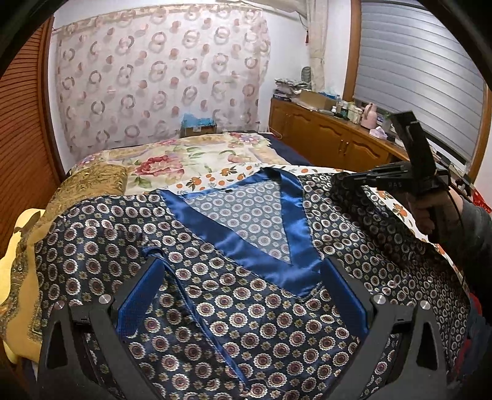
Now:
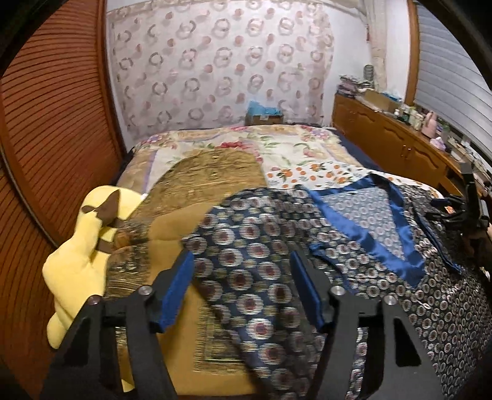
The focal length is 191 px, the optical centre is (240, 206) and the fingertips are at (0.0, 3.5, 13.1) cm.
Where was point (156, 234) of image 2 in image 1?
[31, 242]
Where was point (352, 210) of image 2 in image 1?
[221, 209]
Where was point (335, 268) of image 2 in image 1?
[172, 274]
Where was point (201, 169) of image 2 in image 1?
[75, 185]
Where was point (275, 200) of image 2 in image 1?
[114, 206]
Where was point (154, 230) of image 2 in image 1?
[30, 238]
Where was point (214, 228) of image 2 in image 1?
[52, 233]
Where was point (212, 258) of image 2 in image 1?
[43, 256]
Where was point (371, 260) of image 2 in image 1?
[229, 264]
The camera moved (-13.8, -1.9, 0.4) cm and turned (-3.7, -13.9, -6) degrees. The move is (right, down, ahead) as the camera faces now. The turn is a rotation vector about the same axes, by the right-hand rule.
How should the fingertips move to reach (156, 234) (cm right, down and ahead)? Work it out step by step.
Same point in image 1: (31, 242)
Lens distortion: too large to triangulate
Depth ~ 17.3 cm
Right of the camera ~ -8.3 cm
Down from the camera ~ 2.8 cm
From the fingertips = (right, down, depth) - fingertips = (-8.3, 2.8, 17.3) - (0.0, 3.5, 13.1) = (-8.3, -0.7, 4.2) cm
Between the fingers? no
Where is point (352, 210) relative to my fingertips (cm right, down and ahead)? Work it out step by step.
Same point in image 1: (221, 209)
Lens distortion: too large to triangulate
Depth ~ 26.7 cm
Right of the camera ~ 17.8 cm
Down from the camera ~ 0.6 cm
From the fingertips = (right, down, depth) - fingertips = (17.8, 0.6, 26.7) - (0.0, 3.5, 13.1) = (17.8, -2.9, 13.6) cm
Between the fingers? no
